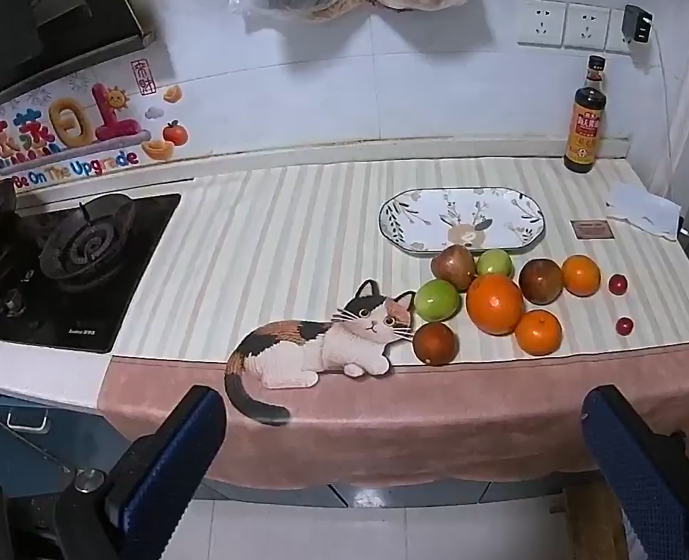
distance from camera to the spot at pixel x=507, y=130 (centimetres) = 78.9
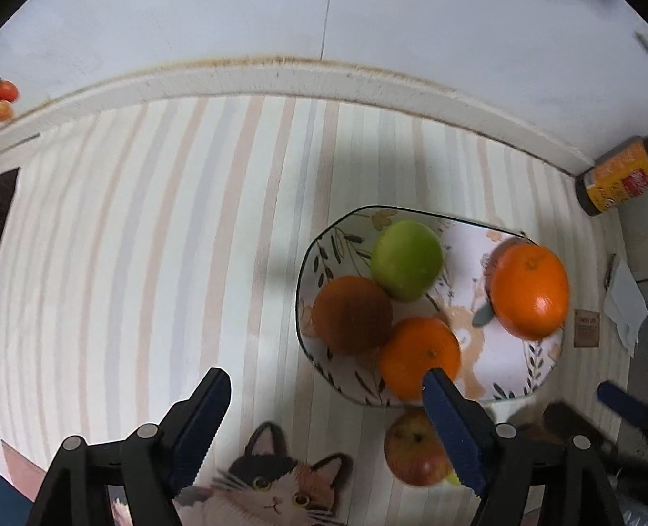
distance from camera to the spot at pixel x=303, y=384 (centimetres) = 21.9
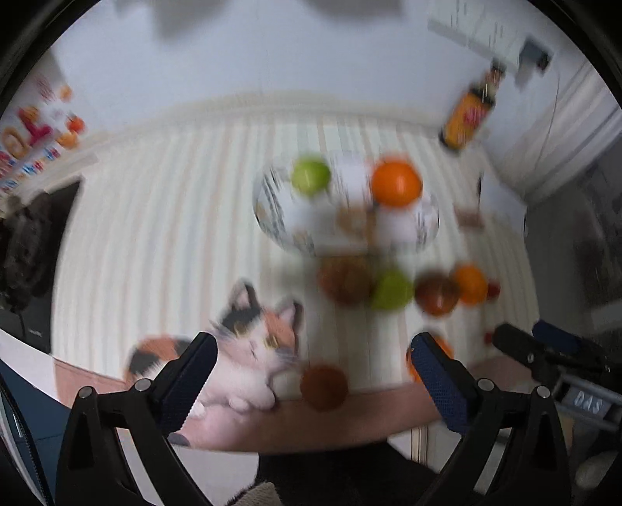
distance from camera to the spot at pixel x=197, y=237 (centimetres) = 31.0
